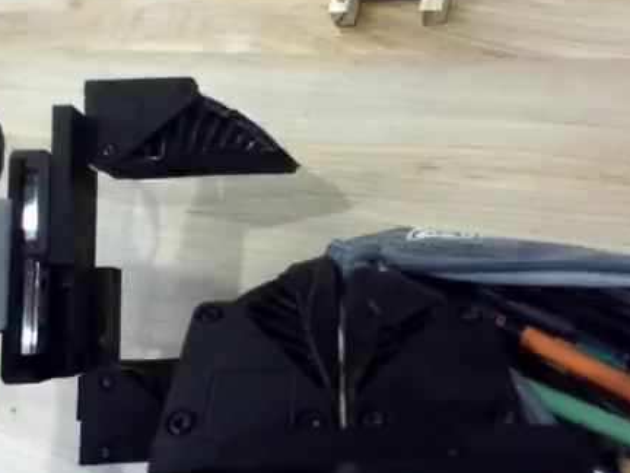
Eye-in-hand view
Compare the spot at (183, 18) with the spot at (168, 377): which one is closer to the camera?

Between the spot at (183, 18) and the spot at (168, 377), the one that comes first in depth is the spot at (168, 377).

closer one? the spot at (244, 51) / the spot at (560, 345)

Of the spot at (244, 51) and the spot at (560, 345), the shallower in depth is the spot at (560, 345).

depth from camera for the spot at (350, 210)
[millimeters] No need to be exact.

The camera's distance to the spot at (350, 210) comes out to 344 mm.

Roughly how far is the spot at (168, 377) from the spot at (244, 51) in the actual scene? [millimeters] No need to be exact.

A string stretched from the spot at (168, 377) to the spot at (244, 51) would measure 277 mm.

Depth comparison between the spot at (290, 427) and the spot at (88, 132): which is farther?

Of the spot at (290, 427) and the spot at (88, 132), the camera is farther from the spot at (88, 132).

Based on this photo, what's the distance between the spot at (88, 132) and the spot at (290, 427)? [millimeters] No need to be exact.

The direct distance between the spot at (88, 132) and the spot at (290, 427) works out to 197 mm.

